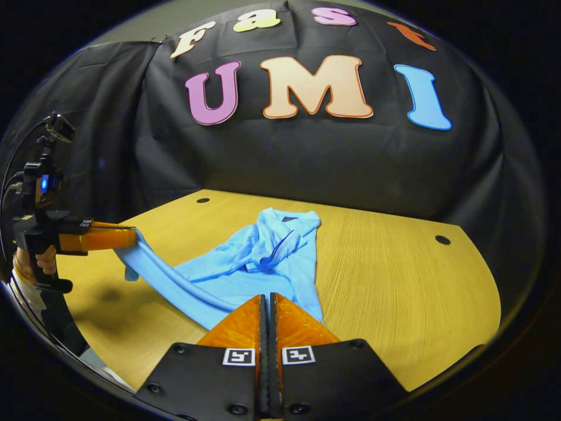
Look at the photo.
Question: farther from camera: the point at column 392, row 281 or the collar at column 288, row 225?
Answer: The collar at column 288, row 225.

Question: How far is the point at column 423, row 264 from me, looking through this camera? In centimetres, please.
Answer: Roughly 30.9 cm.

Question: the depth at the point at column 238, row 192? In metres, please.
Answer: Roughly 0.752 m.

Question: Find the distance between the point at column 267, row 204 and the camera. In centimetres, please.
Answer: Roughly 64.8 cm.

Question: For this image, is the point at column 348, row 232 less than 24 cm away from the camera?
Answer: No.

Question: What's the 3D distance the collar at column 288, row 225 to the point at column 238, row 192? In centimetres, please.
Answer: Roughly 36.3 cm.

